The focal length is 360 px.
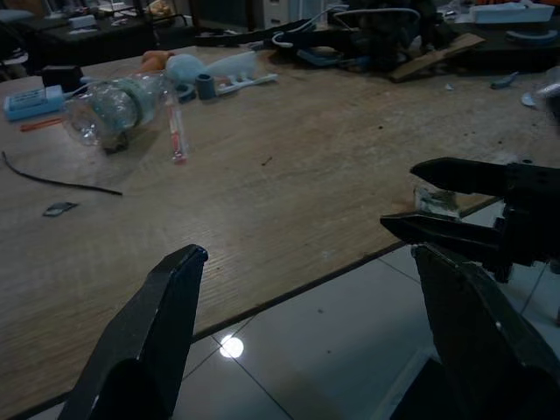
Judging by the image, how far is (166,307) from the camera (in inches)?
2.99

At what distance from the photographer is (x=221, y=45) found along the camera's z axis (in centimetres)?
77.5

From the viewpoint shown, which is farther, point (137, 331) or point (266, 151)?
point (266, 151)

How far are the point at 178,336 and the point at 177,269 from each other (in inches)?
0.61

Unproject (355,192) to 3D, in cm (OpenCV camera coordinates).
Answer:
(7.0, -1.6, 34.3)

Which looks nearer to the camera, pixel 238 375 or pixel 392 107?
pixel 392 107

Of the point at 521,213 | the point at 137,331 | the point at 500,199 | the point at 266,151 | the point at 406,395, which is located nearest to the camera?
the point at 137,331

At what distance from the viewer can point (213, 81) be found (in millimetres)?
538

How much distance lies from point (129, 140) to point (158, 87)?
0.108 metres

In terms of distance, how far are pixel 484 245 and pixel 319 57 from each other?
0.478 metres

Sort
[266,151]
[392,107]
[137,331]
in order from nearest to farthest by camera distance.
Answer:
[137,331]
[266,151]
[392,107]

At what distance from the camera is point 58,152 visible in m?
0.426

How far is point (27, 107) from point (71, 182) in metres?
0.236

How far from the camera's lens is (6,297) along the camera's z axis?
0.258 metres

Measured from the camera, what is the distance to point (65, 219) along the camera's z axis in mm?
325

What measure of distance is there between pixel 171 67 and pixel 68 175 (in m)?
0.255

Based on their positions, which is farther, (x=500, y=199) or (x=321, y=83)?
(x=321, y=83)

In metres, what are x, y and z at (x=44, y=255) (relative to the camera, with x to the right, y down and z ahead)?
(-0.196, 0.039, 0.290)

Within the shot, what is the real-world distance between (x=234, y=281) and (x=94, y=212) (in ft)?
0.541

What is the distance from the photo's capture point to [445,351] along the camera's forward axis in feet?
0.276

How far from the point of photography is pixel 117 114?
408mm

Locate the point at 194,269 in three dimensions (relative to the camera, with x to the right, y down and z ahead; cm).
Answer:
(-2.4, 1.7, 9.8)

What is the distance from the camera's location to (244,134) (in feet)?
1.458
